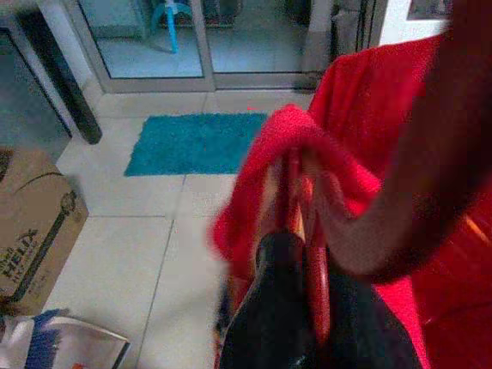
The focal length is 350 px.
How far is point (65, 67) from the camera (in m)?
1.051
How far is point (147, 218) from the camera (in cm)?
103.1
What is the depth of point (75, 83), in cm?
110.0
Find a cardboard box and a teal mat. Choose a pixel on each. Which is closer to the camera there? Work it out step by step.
Cardboard box: at (30, 224), depth ~ 82.2 cm
Teal mat: at (193, 142), depth ~ 121.6 cm
Depths: 82.2 < 121.6
Closer to the camera: cardboard box
